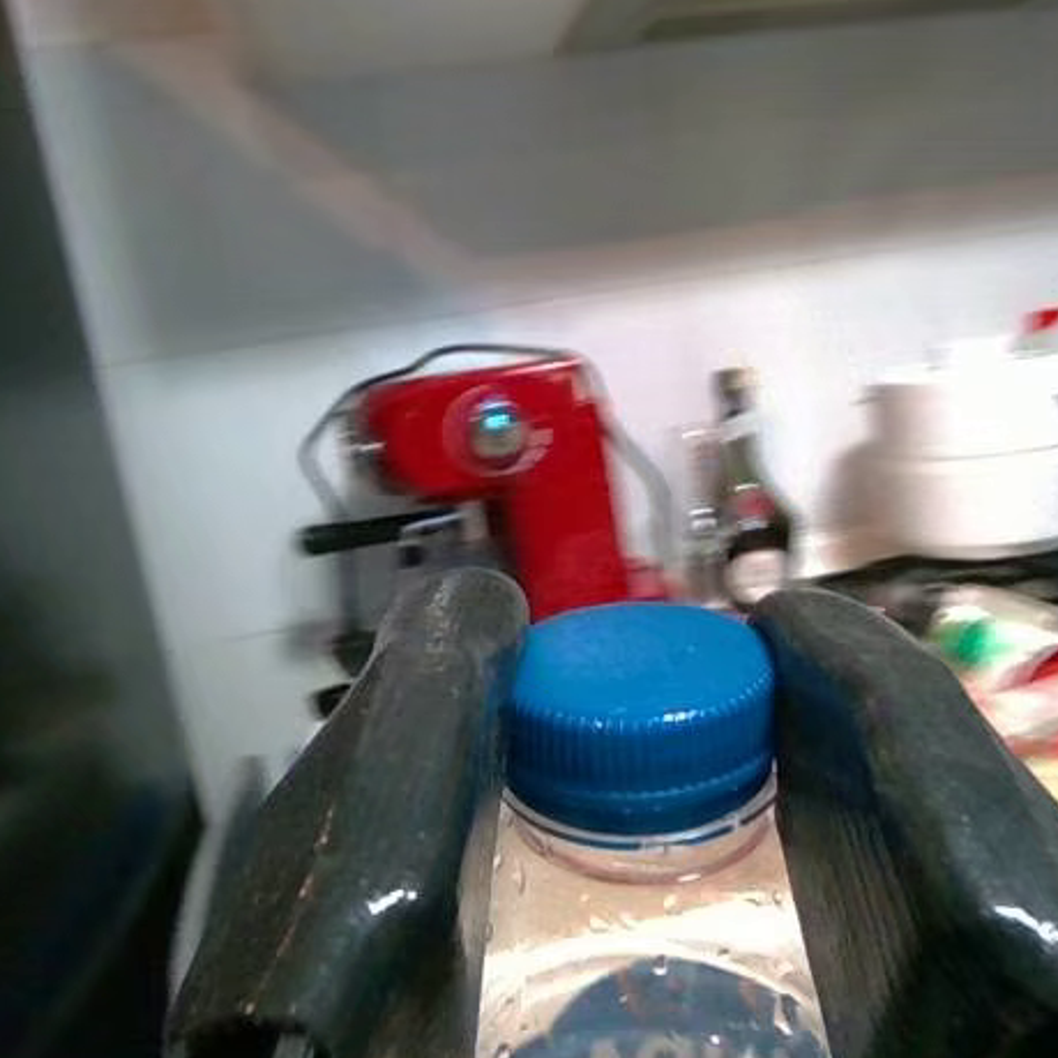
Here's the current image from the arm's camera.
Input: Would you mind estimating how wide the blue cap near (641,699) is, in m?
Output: Maybe 0.024 meters.
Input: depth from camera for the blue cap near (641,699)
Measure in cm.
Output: Depth: 8.5 centimeters.
